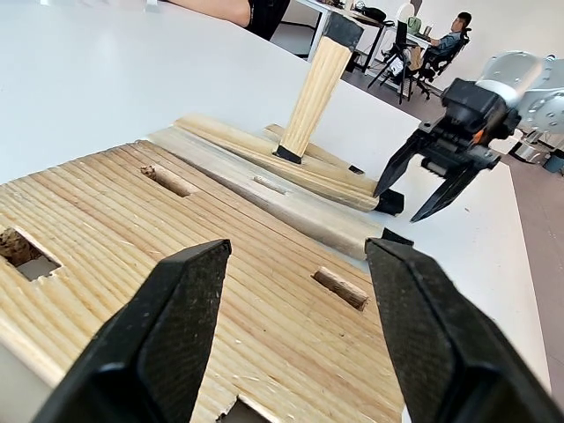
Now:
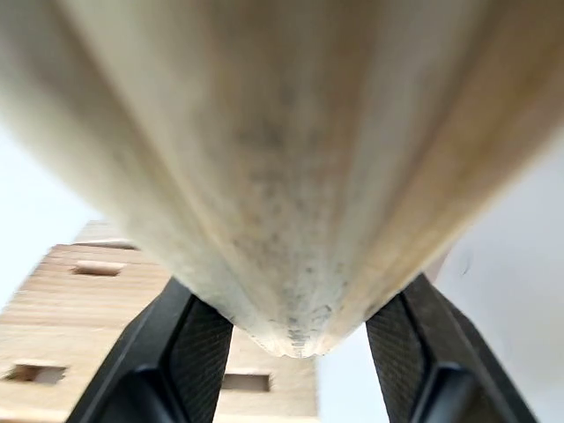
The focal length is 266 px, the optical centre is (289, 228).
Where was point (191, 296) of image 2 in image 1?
moved
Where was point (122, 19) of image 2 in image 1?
out of view
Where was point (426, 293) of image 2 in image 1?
on the gripper
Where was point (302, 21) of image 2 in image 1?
out of view
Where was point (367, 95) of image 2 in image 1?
out of view
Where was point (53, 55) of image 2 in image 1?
out of view
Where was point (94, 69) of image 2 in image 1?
out of view
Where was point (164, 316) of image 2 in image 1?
moved
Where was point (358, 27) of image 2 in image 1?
out of view
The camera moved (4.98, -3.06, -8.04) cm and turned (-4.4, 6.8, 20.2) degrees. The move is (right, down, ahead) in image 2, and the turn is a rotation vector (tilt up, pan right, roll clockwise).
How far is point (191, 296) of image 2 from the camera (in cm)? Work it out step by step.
Same point in image 1: it moved, so can't triangulate
Estimated depth ≈ 6.3 cm
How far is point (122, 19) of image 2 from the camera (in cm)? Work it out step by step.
Same point in image 1: out of view, so can't triangulate
Estimated depth ≈ 2.8 cm
